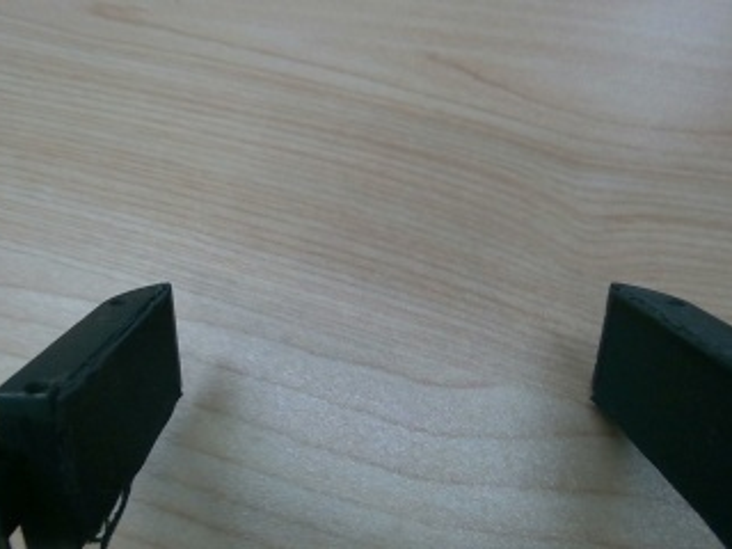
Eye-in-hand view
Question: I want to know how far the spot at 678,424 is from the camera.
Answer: ~7.2 centimeters

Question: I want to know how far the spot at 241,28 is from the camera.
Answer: ~15.8 centimeters

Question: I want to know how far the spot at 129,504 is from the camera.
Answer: ~9.3 centimeters

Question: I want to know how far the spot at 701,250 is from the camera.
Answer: ~11.9 centimeters

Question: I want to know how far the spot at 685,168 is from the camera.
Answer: ~13.1 centimeters

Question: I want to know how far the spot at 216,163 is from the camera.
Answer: ~13.2 centimeters

